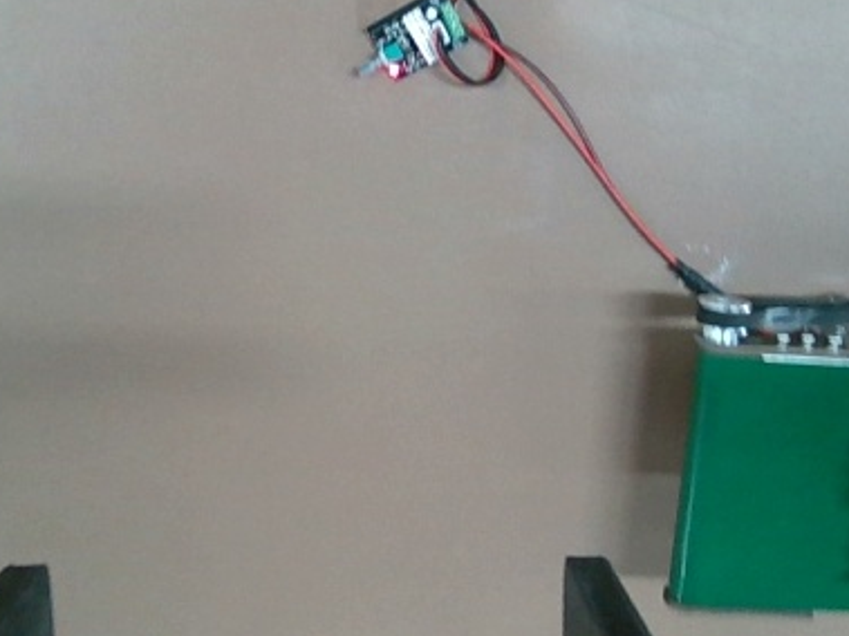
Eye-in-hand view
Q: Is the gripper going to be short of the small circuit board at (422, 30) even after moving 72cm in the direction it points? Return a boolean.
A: False
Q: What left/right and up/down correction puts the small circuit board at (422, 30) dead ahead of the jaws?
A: Right 4.0cm / up 15.9cm.
